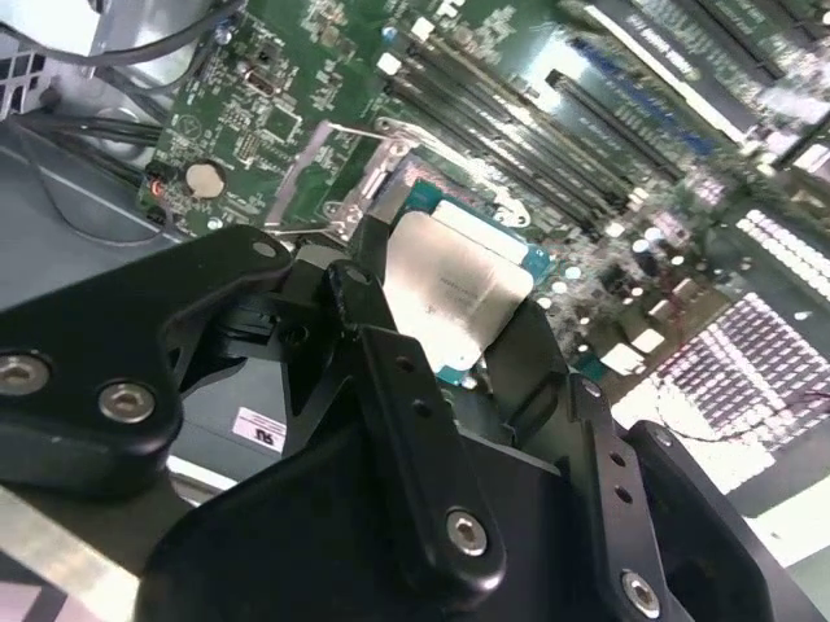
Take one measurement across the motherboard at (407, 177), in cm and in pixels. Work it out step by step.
Physical span ≈ 29.5 cm
Edges: (147, 177), (765, 177)
Apparent span = 765 - 147 = 618 px
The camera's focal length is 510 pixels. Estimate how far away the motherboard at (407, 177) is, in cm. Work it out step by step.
Depth = focal length * physical span / apparent span = 510 * 29.5 / 618 = 24.3 cm
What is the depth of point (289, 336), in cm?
10.6
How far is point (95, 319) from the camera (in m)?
0.069
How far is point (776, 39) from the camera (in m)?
0.245
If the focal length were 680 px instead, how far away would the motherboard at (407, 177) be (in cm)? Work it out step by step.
Depth = focal length * physical span / apparent span = 680 * 29.5 / 618 = 32.5 cm
